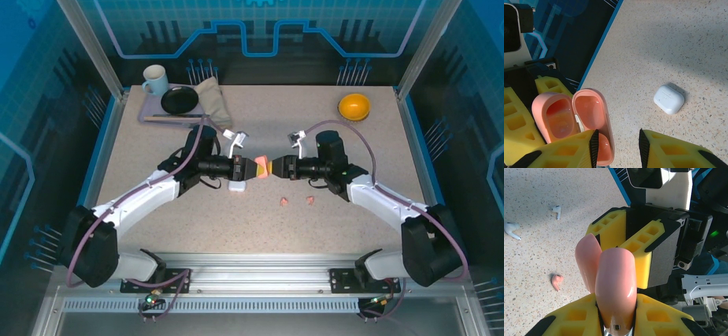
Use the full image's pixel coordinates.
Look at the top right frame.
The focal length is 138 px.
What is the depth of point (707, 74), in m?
0.233
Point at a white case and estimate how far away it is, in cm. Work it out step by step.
Pixel: (668, 100)
Endpoints: (657, 91), (680, 108)
Size in the image = sqrt((680 - 657)^2 + (108 - 91)^2) = 29 px
True size: about 5.5 cm
Depth = focal length * true size / size in the image = 138 * 5.5 / 29 = 26.2 cm
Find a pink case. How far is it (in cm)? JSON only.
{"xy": [588, 115], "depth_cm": 9.3}
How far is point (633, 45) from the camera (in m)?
0.437
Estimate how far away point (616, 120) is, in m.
0.385
